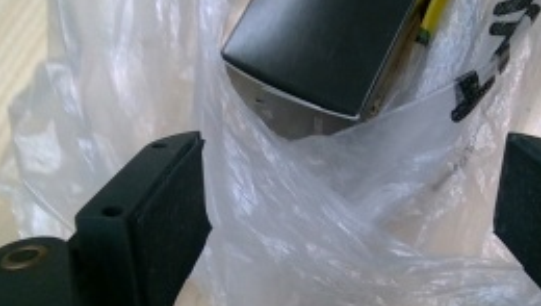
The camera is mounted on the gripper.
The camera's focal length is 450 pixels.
Query: Which of these is closer to the viewer: the surface at (427, 107) or the surface at (529, 213)?
Result: The surface at (529, 213) is nearer the lens.
Query: Compute the depth of the surface at (504, 290) in camera coordinates. Measure in millimeters.
Result: I'd say 158 mm.
Query: depth of the surface at (321, 65)
Measure in millimeters.
Result: 139 mm, roughly.
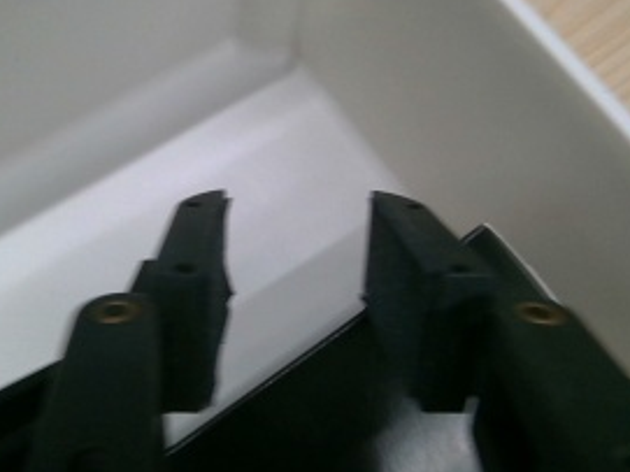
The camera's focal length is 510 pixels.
Query: Which of these is closer to the viewer: the surface at (210, 247) or the surface at (238, 273)?
Result: The surface at (210, 247) is nearer the lens.
Query: Compute the depth of the surface at (17, 24) in camera coordinates. Measure in millimeters.
Result: I'd say 124 mm.
Query: depth of the surface at (170, 124)
Measure in millimeters.
Result: 175 mm, roughly.
